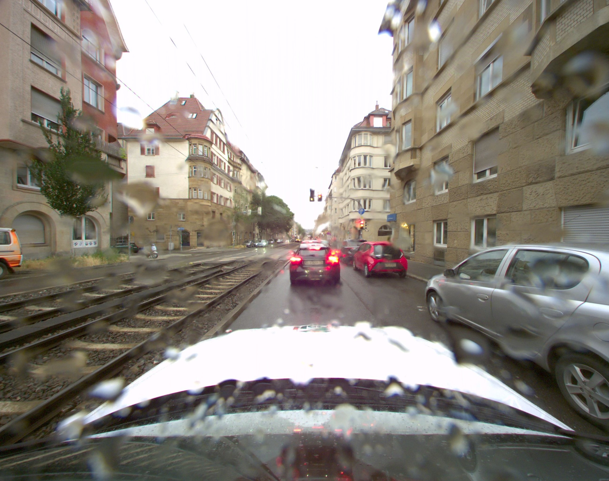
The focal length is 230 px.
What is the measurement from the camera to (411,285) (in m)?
7.43

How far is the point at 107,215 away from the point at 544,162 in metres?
25.6

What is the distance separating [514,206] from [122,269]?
16919 mm

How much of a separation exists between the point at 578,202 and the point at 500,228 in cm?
244

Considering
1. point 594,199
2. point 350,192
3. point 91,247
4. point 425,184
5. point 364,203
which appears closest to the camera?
point 594,199

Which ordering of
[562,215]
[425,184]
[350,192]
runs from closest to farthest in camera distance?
[562,215], [425,184], [350,192]

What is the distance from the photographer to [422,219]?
542 inches

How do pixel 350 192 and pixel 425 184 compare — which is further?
pixel 350 192

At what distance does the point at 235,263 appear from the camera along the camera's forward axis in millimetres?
15655

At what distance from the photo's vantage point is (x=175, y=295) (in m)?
6.56

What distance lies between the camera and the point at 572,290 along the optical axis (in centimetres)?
206

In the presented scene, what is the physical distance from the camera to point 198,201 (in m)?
34.1

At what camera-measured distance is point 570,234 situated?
604 cm

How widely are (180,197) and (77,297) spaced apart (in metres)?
31.7

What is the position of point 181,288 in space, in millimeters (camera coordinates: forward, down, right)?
(6876, 1477, -3853)

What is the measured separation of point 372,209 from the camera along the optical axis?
3430 cm

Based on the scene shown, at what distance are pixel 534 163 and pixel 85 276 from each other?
16.9 metres

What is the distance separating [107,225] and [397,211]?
2303cm

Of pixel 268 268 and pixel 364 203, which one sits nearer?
pixel 268 268

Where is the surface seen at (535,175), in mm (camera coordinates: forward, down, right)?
(6855, -1903, 6825)

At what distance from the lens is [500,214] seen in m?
8.14

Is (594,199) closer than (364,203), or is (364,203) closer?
(594,199)

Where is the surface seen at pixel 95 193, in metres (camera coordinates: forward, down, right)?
(12.92, -2.54, -12.07)
